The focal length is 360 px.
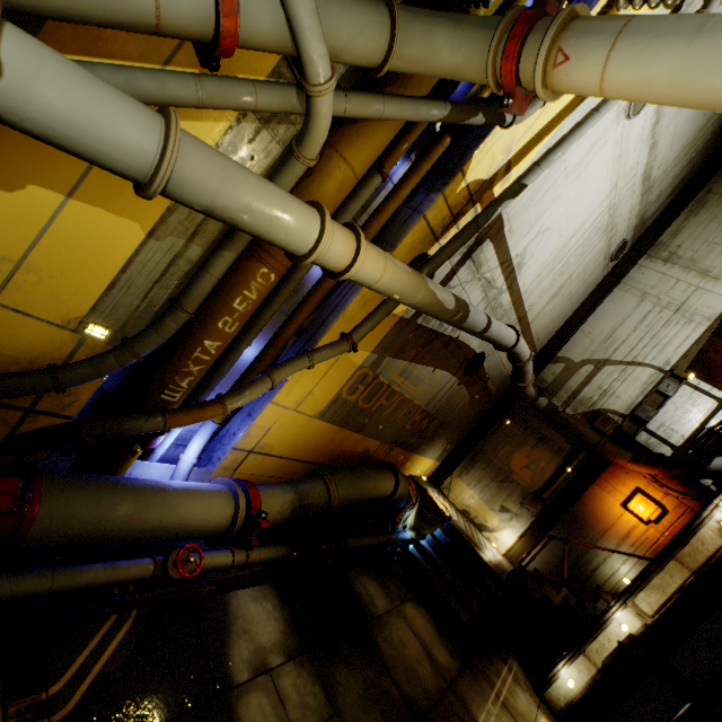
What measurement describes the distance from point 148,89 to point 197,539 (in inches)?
214

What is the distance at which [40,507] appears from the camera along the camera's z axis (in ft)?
11.2

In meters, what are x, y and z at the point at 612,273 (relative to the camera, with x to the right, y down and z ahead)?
(9.15, -3.19, 13.16)

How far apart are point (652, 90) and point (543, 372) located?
11.8 m

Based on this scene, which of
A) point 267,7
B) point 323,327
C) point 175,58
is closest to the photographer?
point 267,7

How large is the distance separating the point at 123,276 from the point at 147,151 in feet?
6.11

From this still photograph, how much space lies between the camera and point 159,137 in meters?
2.39

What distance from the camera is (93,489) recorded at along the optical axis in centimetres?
386

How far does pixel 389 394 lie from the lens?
8.50 meters

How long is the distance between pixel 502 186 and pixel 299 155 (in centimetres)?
462

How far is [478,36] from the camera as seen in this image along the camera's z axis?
3357 millimetres

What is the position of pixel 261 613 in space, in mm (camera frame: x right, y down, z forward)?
(-1390, 3511, 5027)

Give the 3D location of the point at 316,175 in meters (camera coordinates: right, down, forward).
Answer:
(-0.53, -2.19, 4.26)

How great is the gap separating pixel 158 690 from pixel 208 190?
4.60 meters

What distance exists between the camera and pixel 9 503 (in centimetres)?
318

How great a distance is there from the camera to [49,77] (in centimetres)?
196

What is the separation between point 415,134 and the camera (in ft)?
16.4

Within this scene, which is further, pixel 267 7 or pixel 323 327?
pixel 323 327

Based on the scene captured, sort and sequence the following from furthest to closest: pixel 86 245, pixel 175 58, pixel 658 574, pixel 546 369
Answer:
pixel 546 369 > pixel 658 574 > pixel 86 245 > pixel 175 58

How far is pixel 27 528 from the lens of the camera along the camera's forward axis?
331cm

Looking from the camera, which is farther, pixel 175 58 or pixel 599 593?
pixel 599 593

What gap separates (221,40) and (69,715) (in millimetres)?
5421

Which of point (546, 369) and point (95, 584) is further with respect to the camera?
point (546, 369)
